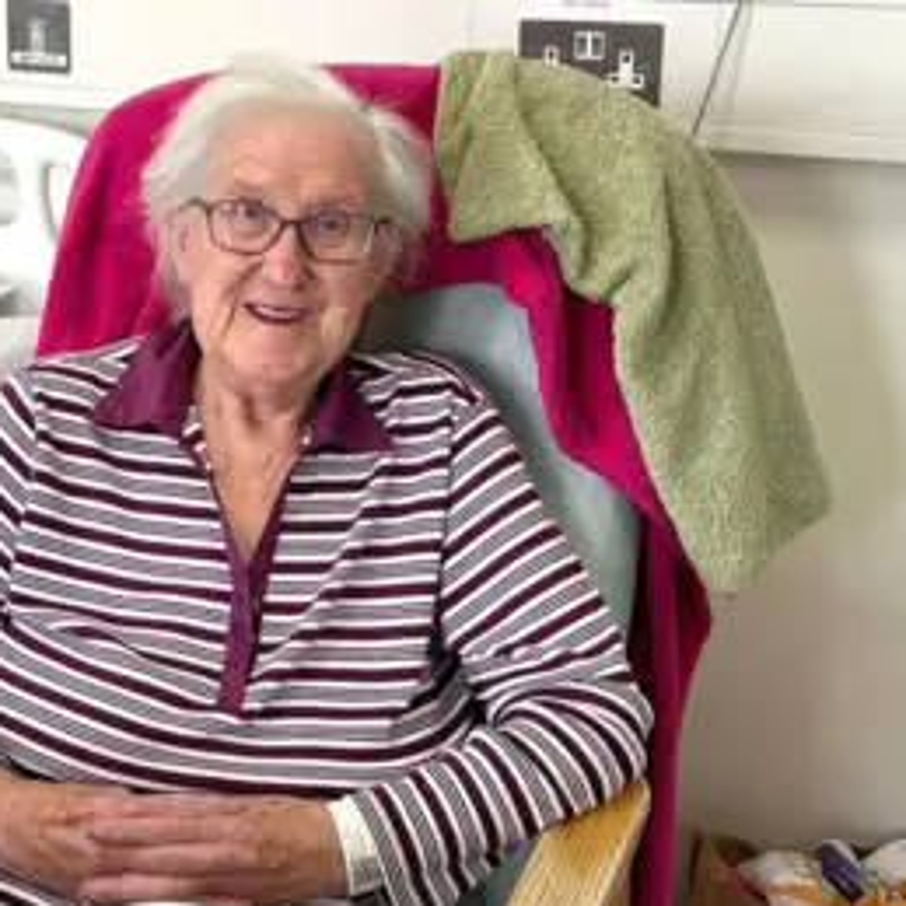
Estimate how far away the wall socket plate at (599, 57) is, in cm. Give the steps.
Edge pixels: (518, 54), (663, 61)
Physical size: about 15.1 cm
Apparent size = sqrt((663 - 518)^2 + (61 - 54)^2) = 145 px
Focal length: about 1760 px
Depth = focal length * physical size / apparent size = 1760 * 15.1 / 145 = 183.3 cm
